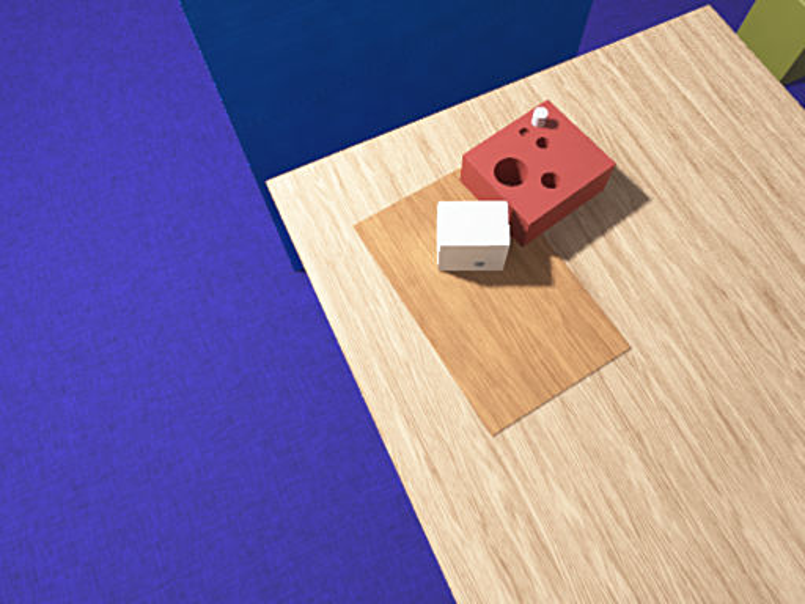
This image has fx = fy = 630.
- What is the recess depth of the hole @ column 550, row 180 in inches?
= 1.2
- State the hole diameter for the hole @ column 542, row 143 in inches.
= 0.8
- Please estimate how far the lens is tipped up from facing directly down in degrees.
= 23
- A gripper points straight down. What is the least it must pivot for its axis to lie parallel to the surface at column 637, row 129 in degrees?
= 90
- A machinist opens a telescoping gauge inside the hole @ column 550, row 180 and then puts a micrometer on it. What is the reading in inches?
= 1.1
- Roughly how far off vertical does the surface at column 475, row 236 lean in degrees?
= 88
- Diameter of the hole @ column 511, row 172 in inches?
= 1.9
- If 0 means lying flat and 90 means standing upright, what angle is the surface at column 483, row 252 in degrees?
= 90
